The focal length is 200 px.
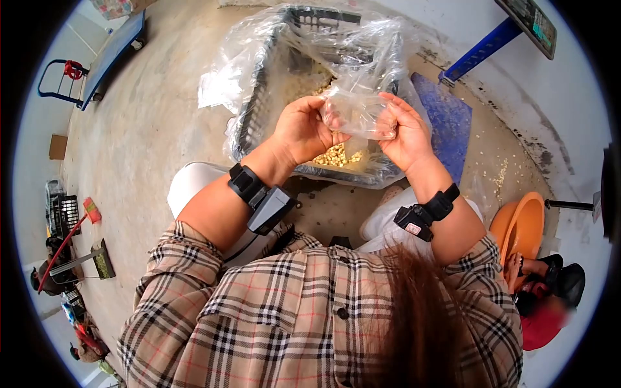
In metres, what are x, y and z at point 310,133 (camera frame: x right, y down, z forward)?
(-0.006, -0.087, 0.280)

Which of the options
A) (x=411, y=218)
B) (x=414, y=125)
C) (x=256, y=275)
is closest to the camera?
(x=256, y=275)

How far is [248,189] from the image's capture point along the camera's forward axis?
0.809 ft

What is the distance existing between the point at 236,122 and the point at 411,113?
36.1 centimetres

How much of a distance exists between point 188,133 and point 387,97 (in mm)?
774

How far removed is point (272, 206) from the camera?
0.244m

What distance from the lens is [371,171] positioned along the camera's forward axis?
0.427 metres

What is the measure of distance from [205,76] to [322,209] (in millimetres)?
762

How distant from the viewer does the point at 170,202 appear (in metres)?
0.296

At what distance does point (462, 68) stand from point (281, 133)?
0.751 metres

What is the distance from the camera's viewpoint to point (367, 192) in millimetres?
692

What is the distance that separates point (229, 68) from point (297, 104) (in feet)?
1.445

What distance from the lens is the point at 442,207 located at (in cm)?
23.4

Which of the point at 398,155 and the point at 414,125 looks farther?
the point at 398,155

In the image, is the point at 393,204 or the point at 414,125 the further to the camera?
the point at 393,204

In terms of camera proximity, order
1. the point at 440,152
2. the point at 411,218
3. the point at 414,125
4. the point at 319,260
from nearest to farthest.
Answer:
the point at 319,260 → the point at 414,125 → the point at 411,218 → the point at 440,152

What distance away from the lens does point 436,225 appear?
0.254 meters

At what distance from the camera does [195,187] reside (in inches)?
10.67

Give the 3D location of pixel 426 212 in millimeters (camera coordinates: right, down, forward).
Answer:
(168, 29, 264)

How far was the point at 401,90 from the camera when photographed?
0.399m

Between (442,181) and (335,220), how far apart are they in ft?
1.583

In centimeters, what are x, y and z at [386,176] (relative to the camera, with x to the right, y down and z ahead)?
(15.6, -3.7, 41.1)
